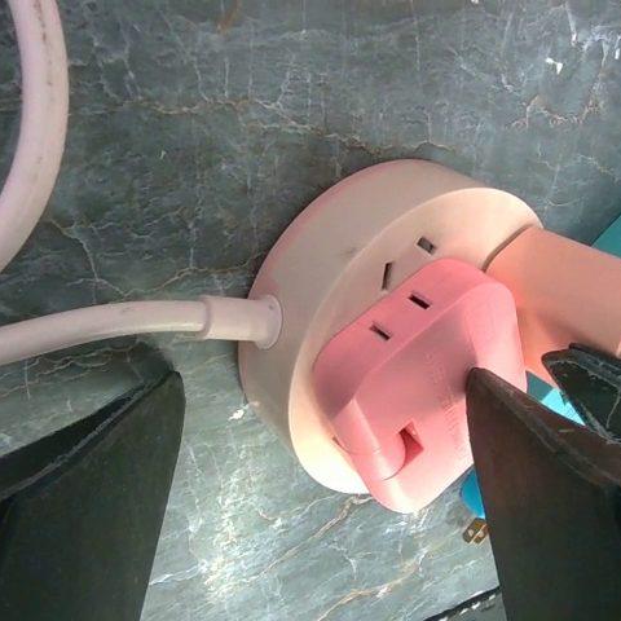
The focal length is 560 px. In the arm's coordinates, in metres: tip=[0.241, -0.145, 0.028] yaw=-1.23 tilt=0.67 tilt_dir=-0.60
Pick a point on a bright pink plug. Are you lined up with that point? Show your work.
Bright pink plug: at (435, 330)
Where the gripper would land if lowered straight down: (321, 382)
Error right in the picture ≈ 0.019 m
Error up in the picture ≈ 0.021 m
Picture right, in the arm's axes = (cos(yaw), sin(yaw)) = (cos(-1.23), sin(-1.23)) = (0.334, -0.942)
Picture up, in the arm's axes = (-sin(yaw), cos(yaw)) = (0.942, 0.334)
Move = error right * picture right + error up * picture up = 0.019 * (0.334, -0.942) + 0.021 * (0.942, 0.334) = (0.026, -0.011) m
Target = tip + move = (0.241, -0.145) + (0.026, -0.011) = (0.267, -0.156) m
Length of the move = sqrt(0.026^2 + (-0.011)^2) = 0.028 m
Lined up (within 0.02 m)? 0.028 >= 0.02, so no
